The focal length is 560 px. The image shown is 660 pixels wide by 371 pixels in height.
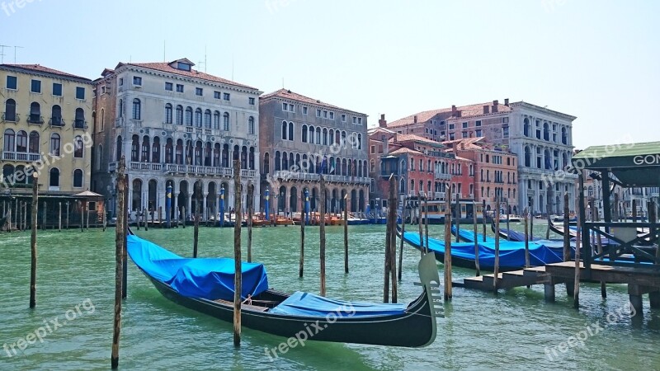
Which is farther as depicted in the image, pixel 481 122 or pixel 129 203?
pixel 481 122

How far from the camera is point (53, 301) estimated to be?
26.2ft

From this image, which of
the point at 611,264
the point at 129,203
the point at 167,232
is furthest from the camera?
the point at 129,203

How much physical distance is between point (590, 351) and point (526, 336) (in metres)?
0.73

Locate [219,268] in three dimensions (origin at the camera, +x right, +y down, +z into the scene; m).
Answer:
(-1.47, 1.10, 7.38)

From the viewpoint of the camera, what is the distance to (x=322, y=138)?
37.2 m

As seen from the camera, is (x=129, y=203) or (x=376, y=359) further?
(x=129, y=203)

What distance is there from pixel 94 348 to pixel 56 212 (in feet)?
72.8

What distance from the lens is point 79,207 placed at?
26.1 meters

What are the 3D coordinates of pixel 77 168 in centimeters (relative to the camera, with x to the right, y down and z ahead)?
(-1227, -82, 2716)

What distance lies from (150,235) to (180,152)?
31.7ft

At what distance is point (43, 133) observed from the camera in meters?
26.0

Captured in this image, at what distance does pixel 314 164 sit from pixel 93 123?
1357 centimetres

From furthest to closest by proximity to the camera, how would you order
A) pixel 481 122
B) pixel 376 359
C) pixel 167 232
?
pixel 481 122 → pixel 167 232 → pixel 376 359

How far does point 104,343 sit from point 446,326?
3.86m

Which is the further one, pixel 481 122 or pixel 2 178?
pixel 481 122

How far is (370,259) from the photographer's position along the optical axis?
14.4 metres

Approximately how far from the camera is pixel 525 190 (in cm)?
4878

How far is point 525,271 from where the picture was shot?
797 centimetres

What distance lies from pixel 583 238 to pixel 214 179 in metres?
26.5

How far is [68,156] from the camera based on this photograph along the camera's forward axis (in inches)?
1055

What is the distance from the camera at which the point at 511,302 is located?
8.22m

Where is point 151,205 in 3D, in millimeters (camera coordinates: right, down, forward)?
(-9349, 1058, 29188)
